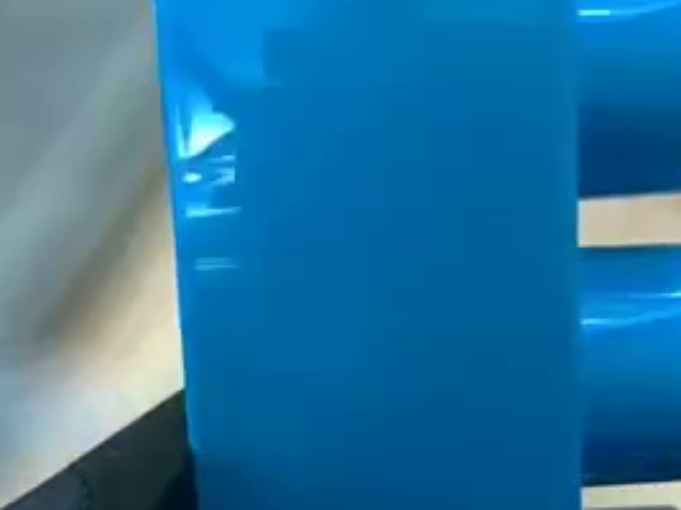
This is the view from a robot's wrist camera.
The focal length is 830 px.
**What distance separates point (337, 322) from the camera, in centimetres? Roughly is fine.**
The range from the camera to point (337, 322) is 7 centimetres.

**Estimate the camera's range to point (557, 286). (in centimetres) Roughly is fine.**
The camera is separated from point (557, 286) by 7 centimetres.

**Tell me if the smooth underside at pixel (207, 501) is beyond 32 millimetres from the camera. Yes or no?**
yes

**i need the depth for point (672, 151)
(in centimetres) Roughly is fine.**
Relative to the camera, point (672, 151) sits at a depth of 8 centimetres.

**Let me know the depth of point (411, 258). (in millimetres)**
Point (411, 258) is at a depth of 72 millimetres.

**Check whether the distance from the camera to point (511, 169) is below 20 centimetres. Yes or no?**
yes

